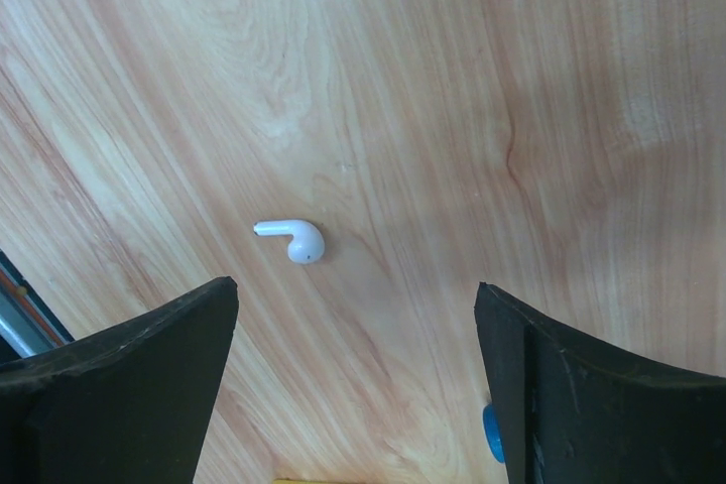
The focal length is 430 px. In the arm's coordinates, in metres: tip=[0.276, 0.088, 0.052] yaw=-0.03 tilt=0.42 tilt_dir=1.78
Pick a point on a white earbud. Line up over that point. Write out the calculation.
White earbud: at (308, 241)
Going straight down, the gripper lands at: (367, 238)
Offset right in the picture ≈ -0.025 m
Offset up in the picture ≈ 0.000 m
Picture right, in the arm's axes = (cos(yaw), sin(yaw)) = (cos(-0.03), sin(-0.03)) = (1.000, -0.030)
Picture up, in the arm's axes = (-sin(yaw), cos(yaw)) = (0.030, 1.000)
Move = offset right * picture right + offset up * picture up = -0.025 * (1.000, -0.030) + 0.000 * (0.030, 1.000) = (-0.025, 0.001) m
Goal = tip + move = (0.276, 0.088) + (-0.025, 0.001) = (0.251, 0.089) m
Length of the move = sqrt((-0.025)^2 + 0.001^2) = 0.025 m
Lined up already (within 0.02 m)? 0.025 >= 0.02, so no
